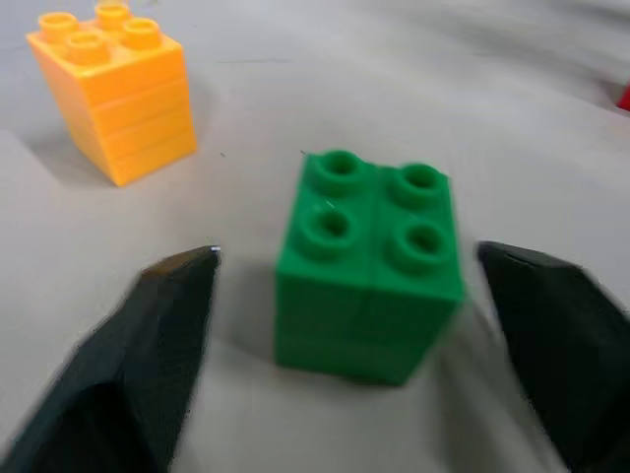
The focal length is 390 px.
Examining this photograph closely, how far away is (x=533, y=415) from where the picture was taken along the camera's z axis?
8.3 centimetres

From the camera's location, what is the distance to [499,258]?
90mm

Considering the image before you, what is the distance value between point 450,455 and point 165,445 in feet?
0.183

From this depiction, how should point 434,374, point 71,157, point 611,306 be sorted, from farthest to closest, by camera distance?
point 71,157 > point 434,374 > point 611,306

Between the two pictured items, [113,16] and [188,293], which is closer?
[188,293]

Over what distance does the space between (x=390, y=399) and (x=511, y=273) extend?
0.039 metres

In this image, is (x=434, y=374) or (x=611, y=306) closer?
(x=611, y=306)

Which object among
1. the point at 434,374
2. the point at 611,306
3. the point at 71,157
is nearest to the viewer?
the point at 611,306

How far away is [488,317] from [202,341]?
0.232 feet

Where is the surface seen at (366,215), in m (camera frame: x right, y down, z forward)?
(0.010, -0.004, 0.077)

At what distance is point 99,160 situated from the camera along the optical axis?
0.126 m

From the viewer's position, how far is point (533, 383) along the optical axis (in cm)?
7.4

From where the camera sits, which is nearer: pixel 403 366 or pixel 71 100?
pixel 403 366

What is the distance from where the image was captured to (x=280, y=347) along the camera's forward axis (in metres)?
0.083

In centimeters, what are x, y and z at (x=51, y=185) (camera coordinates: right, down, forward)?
(-8.6, -1.7, 12.6)

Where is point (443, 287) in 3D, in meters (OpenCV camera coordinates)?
(0.022, 0.009, 0.067)

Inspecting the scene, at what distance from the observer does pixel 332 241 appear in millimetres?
68

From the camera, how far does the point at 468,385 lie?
0.291 ft

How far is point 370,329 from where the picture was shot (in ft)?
0.247

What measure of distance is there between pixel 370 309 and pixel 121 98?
0.094 m

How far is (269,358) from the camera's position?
0.091 m

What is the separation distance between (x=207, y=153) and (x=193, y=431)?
0.096 meters
